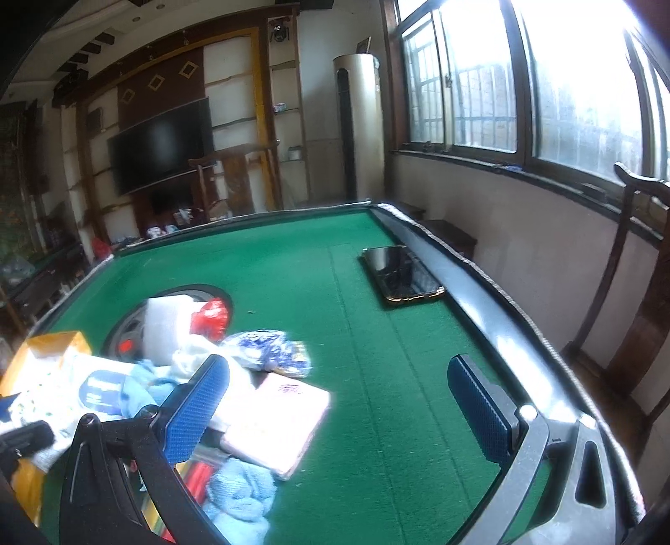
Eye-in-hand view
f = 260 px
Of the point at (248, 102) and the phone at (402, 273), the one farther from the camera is the point at (248, 102).
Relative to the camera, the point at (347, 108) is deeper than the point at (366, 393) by 143.5 cm.
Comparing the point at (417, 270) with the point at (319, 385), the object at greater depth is the point at (417, 270).
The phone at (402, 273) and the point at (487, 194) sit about 97.7 cm from each other.
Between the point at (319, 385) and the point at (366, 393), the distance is 4.8 cm.
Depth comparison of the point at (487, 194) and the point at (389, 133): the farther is the point at (389, 133).
